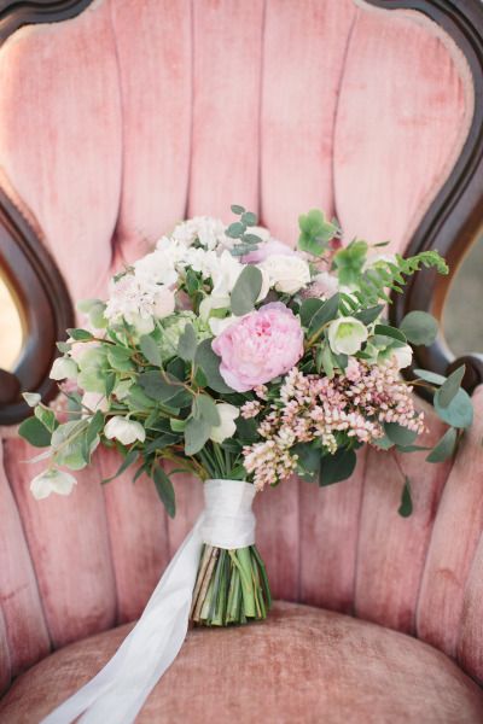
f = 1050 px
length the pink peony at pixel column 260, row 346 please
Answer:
87 mm.
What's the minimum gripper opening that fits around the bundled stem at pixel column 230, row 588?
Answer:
83 mm.
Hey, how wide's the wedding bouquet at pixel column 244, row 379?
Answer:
436 mm.
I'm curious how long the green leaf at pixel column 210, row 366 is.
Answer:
52 mm.
